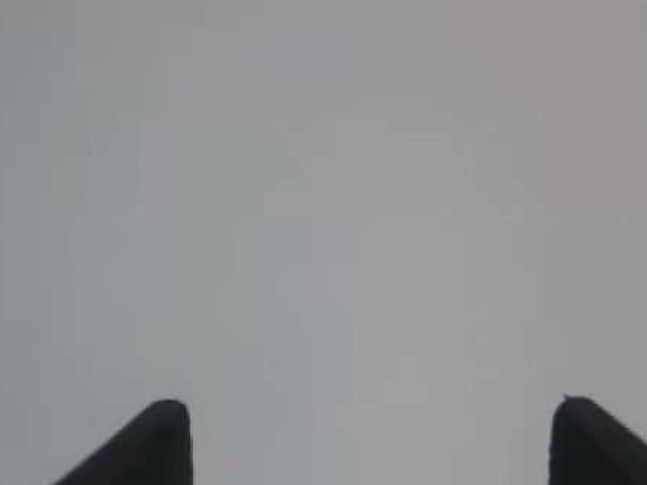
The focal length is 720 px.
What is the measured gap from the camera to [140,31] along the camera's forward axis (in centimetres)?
40.0

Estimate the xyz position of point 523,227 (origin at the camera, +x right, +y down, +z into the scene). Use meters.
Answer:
(0.116, -0.009, 0.416)

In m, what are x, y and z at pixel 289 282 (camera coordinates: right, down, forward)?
(-0.019, 0.023, 0.418)

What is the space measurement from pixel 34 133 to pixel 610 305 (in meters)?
0.342

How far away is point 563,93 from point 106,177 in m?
0.259

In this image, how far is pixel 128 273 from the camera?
1.360ft

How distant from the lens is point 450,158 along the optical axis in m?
0.410

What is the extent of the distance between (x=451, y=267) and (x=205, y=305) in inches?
5.67

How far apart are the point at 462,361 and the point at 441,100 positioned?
0.153 meters

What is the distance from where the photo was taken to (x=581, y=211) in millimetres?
416

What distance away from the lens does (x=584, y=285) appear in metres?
0.422

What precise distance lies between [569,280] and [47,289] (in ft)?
0.981

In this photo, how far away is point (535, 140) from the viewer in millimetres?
410

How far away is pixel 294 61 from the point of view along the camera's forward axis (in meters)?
0.403

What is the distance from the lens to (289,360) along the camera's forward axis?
0.426 meters

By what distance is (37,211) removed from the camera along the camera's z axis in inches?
16.14

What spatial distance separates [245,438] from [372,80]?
223 mm

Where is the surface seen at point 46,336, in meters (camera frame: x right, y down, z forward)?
(-0.157, 0.054, 0.421)
